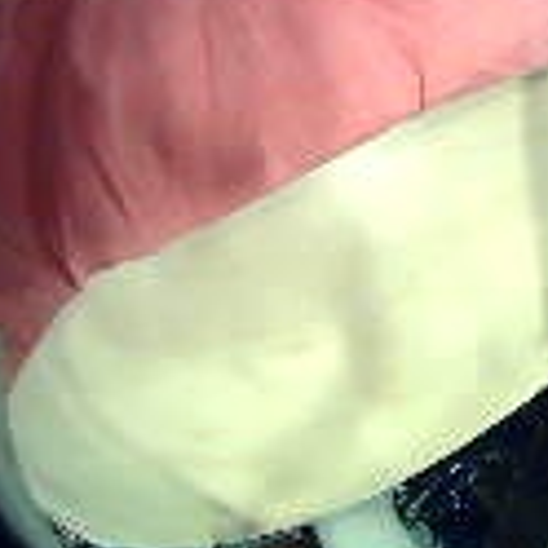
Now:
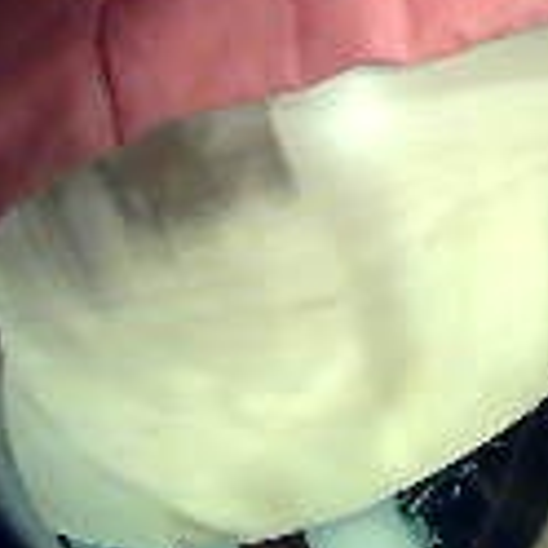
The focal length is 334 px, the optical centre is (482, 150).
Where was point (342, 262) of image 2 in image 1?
[326, 313]
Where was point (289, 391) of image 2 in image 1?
[297, 396]
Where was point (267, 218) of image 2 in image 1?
[278, 291]
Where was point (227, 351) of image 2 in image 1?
[256, 370]
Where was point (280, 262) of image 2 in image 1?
[288, 315]
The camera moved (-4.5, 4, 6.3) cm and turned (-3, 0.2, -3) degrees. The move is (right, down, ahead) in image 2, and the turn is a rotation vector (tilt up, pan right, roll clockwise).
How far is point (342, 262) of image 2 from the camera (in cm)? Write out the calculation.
Same point in image 1: (326, 313)
Lens distortion: too large to triangulate
Depth ≈ 11.5 cm
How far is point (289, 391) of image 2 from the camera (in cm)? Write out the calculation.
Same point in image 1: (297, 396)
Lens distortion: too large to triangulate
Depth ≈ 11.2 cm
